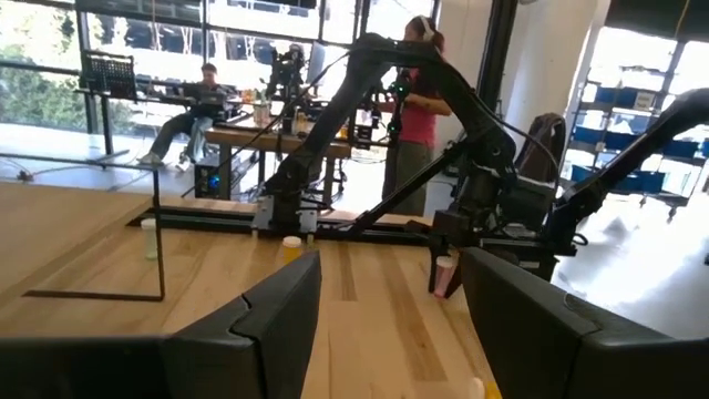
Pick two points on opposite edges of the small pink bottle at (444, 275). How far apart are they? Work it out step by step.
Physical span ≈ 6.7 cm
Endpoints: (442, 297), (446, 257)
Span in pixels = √((446 − 442)² + (297 − 257)²) = 40 px
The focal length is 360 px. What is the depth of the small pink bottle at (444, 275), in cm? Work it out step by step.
Distance from the camera = focal length × physical span / span in pixels = 360 × 6.7 / 40 = 60.3 cm
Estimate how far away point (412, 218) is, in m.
0.910
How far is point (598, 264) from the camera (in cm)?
302.2
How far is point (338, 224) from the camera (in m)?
0.770
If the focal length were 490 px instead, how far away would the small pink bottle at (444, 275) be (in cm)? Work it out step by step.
Distance from the camera = focal length × physical span / span in pixels = 490 × 6.7 / 40 = 82.1 cm
